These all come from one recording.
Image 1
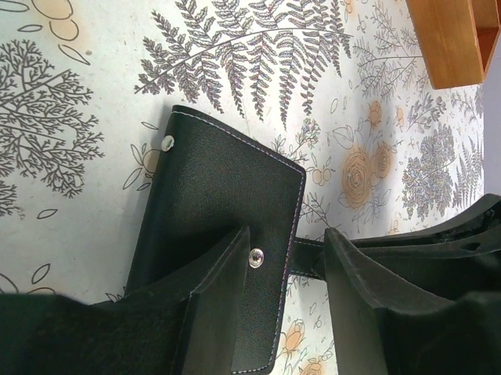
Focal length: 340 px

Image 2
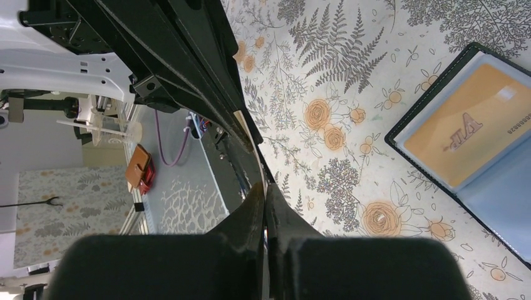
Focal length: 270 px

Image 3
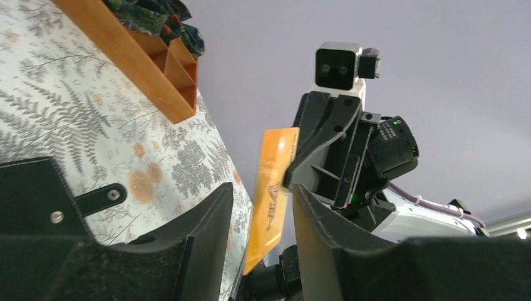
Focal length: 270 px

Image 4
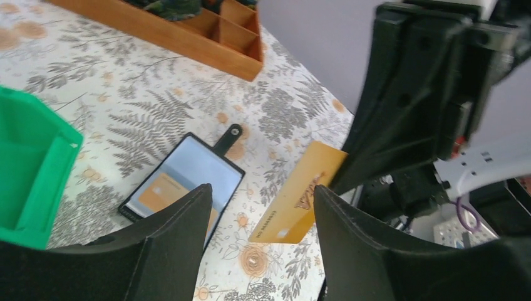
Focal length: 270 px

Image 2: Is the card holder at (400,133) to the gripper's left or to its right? Right!
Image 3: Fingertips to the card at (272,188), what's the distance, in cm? My estimate: 1.8cm.
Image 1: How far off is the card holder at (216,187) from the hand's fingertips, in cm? Close to 3.6cm.
